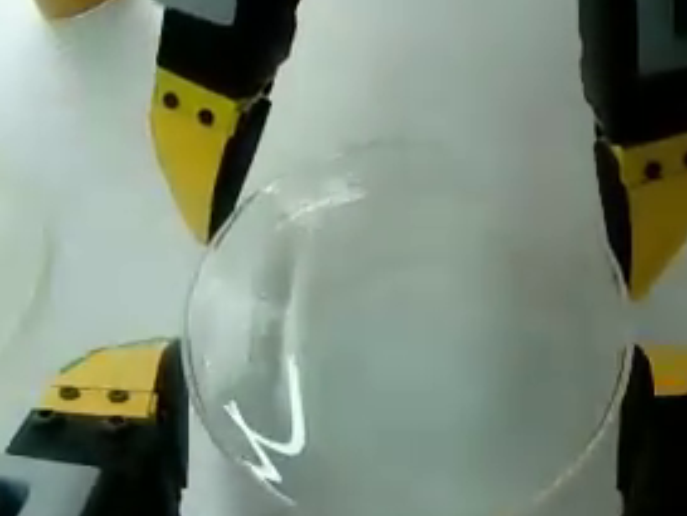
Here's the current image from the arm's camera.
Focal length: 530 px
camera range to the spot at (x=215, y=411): 5.1 in
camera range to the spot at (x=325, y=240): 6.1 in
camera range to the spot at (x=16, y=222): 7.2 in
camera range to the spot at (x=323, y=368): 5.3 in
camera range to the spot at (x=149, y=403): 3.5 in
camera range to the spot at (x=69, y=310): 6.4 in
